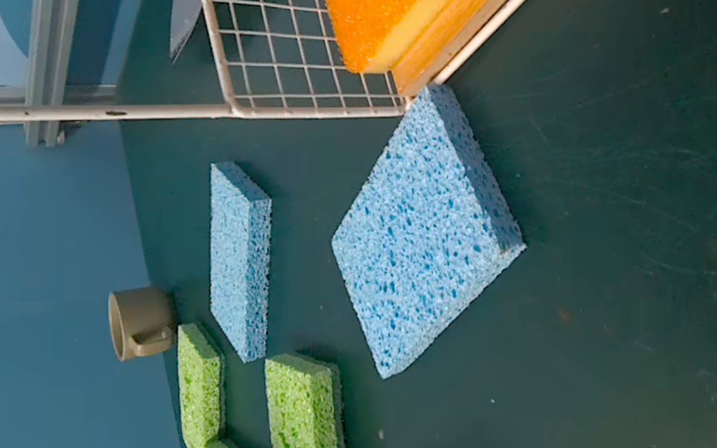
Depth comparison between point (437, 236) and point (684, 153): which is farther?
point (437, 236)
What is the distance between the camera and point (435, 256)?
around 0.262 metres
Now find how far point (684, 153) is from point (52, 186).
around 0.844 metres
